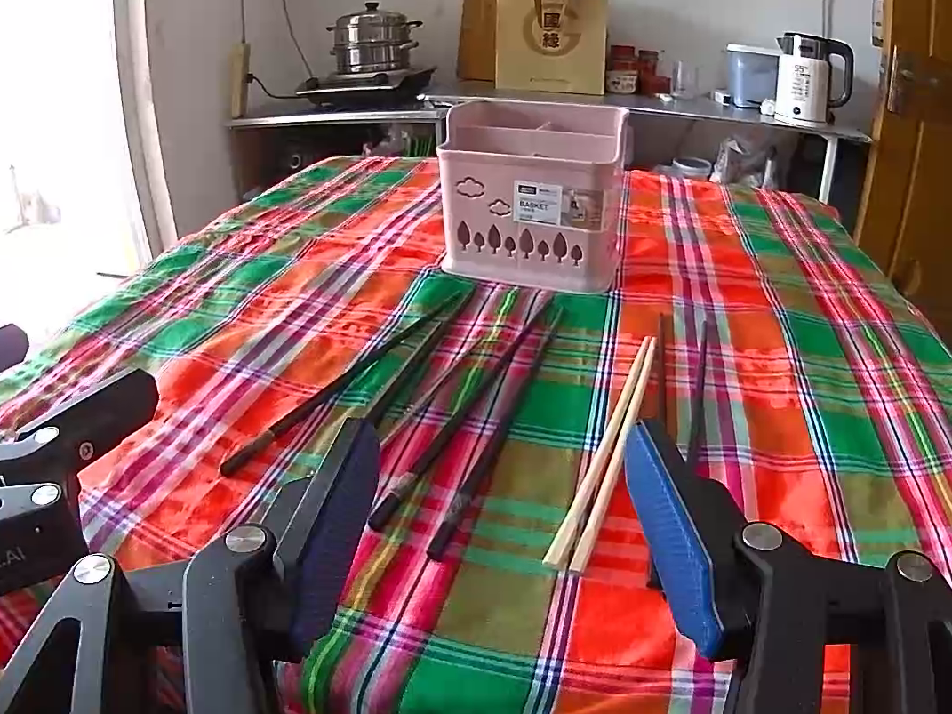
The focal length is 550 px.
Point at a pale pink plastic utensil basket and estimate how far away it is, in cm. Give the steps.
Position in the image: (534, 176)
Edges: (442, 189), (619, 200)
Size in pixels = √((619 − 442)² + (200 − 189)²) = 177 px
True size ≈ 14.5 cm
Depth = focal length × true size / size in pixels = 550 × 14.5 / 177 = 45.1 cm
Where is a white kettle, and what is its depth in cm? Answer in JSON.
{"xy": [805, 72], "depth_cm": 112.0}
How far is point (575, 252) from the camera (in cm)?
43.4
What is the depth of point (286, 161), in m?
1.648
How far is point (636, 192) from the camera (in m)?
0.678
